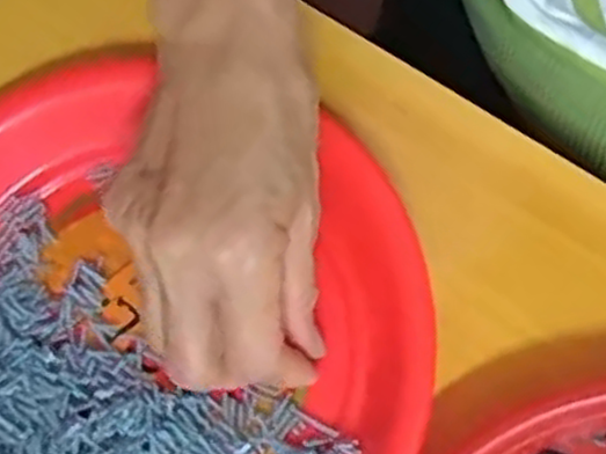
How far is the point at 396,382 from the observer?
31.4 cm

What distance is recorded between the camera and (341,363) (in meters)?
0.332

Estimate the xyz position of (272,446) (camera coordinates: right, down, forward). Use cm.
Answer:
(-1.1, 8.6, 32.9)

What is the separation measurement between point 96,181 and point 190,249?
12.2 centimetres

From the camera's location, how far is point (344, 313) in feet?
1.096

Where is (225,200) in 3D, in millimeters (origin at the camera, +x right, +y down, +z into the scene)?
(-24, -8, 274)

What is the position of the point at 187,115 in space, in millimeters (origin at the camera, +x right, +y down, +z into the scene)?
(-37, -36, 289)

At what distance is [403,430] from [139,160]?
0.437ft

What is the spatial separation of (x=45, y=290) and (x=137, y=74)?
0.097m

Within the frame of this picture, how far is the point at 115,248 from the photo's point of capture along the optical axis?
36.7cm

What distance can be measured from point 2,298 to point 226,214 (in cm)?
14.2

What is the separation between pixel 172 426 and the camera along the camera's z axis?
1.101 feet

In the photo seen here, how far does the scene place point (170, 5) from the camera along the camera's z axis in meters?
0.304

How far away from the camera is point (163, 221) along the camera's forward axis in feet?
0.898

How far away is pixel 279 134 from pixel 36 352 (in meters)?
0.145

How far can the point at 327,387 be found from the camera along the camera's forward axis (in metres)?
0.333

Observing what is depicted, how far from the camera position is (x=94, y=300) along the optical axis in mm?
362
